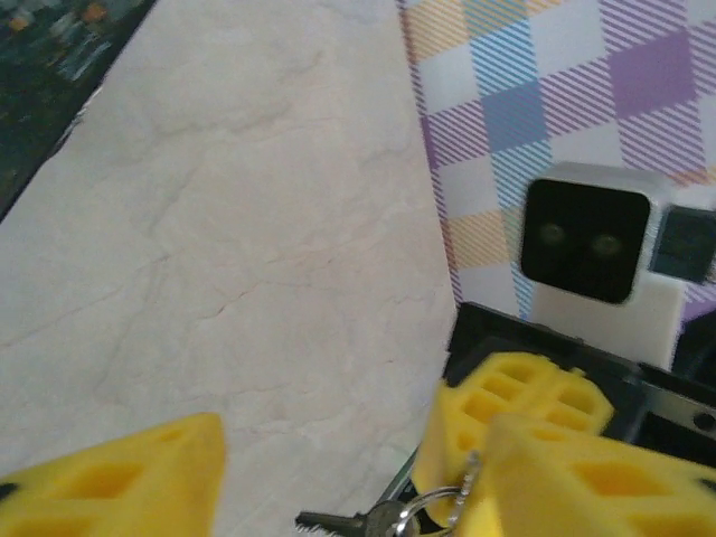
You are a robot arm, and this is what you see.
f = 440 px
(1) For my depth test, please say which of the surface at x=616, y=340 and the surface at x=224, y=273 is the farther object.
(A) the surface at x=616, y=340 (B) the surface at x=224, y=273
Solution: B
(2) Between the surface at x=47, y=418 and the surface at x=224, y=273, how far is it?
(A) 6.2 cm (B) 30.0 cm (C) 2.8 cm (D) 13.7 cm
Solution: D
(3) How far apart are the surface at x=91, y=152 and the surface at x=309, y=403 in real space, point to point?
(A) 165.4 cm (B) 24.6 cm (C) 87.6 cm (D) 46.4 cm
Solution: B
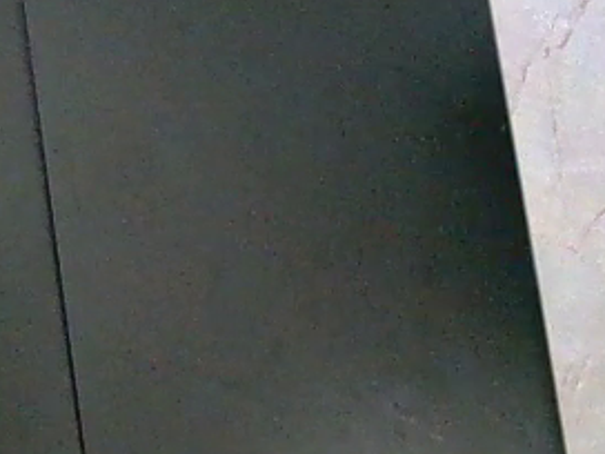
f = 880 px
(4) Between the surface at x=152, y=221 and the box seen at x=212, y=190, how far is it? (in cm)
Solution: 0.9 cm
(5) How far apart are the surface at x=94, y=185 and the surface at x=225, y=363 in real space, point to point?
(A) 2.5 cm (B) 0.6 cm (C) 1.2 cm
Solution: A
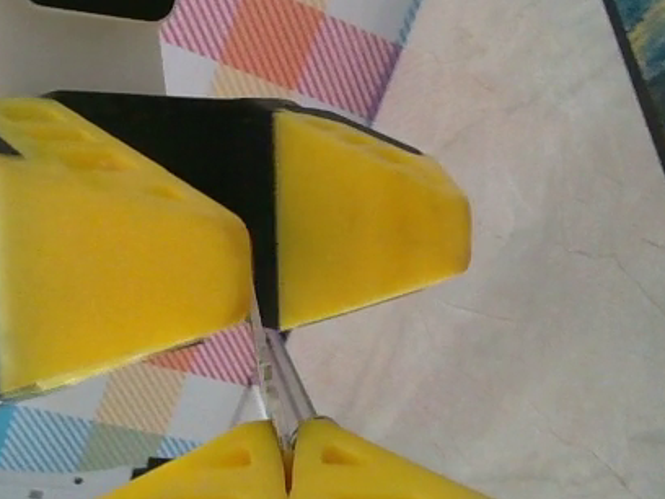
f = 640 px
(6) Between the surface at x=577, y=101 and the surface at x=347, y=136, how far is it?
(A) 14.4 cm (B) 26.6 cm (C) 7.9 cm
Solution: B
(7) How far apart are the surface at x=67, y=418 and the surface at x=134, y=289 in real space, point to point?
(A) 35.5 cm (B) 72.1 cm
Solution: B
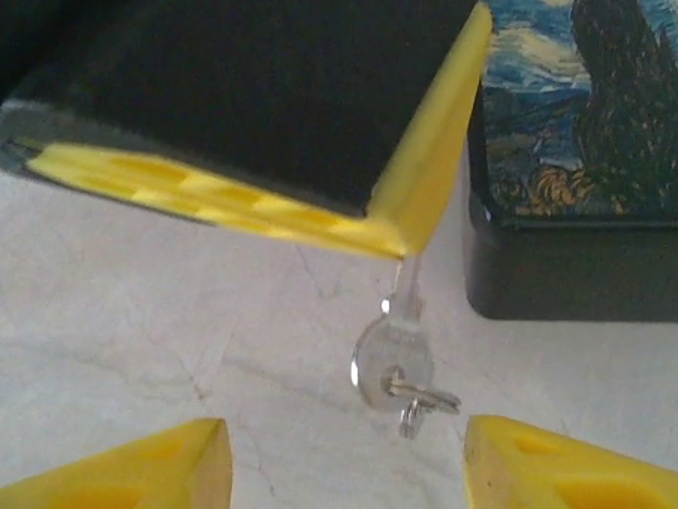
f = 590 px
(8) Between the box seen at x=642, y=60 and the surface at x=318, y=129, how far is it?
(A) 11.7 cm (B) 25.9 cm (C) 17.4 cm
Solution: C
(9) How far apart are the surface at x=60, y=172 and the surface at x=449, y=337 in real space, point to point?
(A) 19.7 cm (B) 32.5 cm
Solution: A
